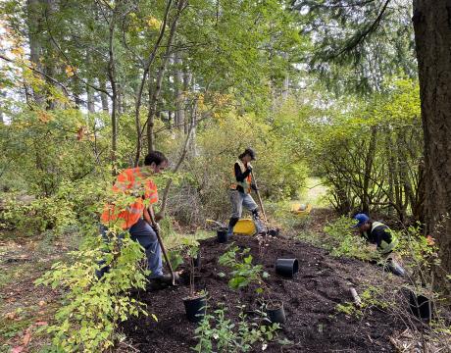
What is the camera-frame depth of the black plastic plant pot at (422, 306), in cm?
301.2
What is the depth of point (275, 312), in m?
2.789
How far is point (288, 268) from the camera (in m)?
3.910
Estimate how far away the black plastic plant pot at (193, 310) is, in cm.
288.3
